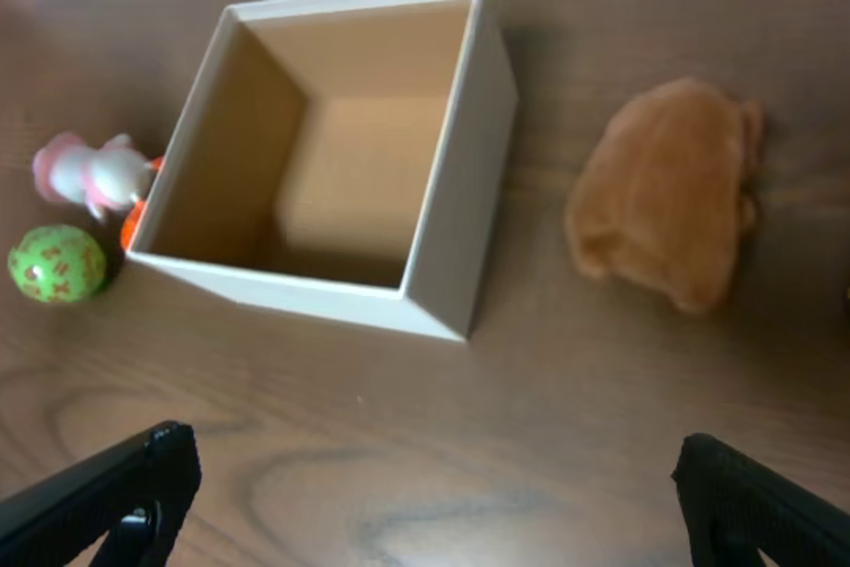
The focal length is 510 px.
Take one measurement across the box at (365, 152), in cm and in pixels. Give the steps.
Actual size ≈ 20.5 cm
Edge pixels: (181, 116), (499, 179)
Apparent size = √((499 - 181)² + (179 - 116)²) = 324 px
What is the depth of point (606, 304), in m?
0.299
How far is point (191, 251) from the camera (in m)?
0.336
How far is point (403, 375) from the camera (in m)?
0.327
